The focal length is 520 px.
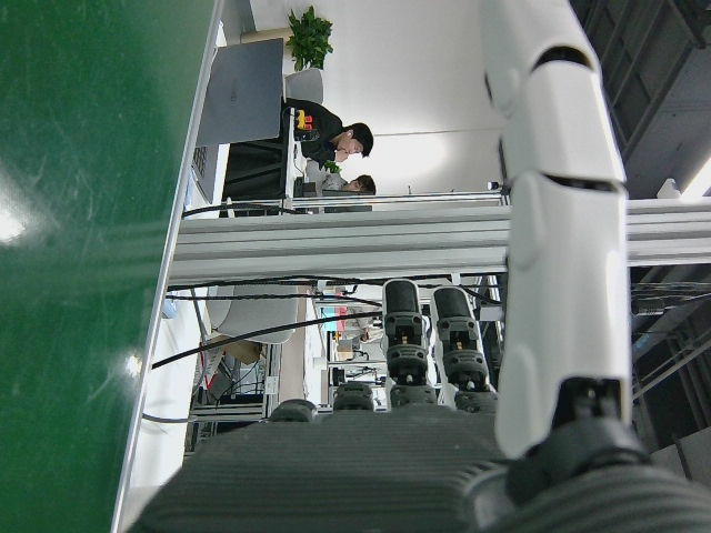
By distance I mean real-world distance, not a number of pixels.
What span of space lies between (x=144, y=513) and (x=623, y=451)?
8.9cm

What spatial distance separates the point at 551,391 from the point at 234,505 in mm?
65

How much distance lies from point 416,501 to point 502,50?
0.387 feet

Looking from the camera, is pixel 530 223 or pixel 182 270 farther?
pixel 182 270

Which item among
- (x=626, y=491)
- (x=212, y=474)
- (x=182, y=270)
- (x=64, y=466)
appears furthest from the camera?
(x=182, y=270)

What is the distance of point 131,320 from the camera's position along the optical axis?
0.917 ft

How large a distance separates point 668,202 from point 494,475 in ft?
1.720

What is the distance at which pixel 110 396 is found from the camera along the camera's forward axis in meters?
0.254

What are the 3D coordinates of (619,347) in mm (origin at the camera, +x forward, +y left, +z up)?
(90, -46, -13)

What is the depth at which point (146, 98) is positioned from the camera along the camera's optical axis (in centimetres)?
30.5

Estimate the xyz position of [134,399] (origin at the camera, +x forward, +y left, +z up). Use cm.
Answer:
(28.1, 12.1, -7.0)

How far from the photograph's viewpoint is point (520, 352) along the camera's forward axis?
0.095 meters

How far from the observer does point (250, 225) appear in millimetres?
515

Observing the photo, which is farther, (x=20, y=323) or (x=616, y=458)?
(x=20, y=323)

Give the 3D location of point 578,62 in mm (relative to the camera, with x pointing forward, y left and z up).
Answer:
(133, -57, 54)

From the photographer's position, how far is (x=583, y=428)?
0.264 feet

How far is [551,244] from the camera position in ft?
0.361

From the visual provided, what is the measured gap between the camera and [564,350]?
9.1 cm

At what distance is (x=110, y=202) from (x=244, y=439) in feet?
0.592

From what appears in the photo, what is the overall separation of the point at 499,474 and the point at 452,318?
0.530 ft

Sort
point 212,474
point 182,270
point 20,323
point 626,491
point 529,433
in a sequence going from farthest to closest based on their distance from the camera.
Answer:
point 182,270 → point 20,323 → point 212,474 → point 529,433 → point 626,491

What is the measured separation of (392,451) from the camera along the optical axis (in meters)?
0.118

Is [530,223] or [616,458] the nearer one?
[616,458]
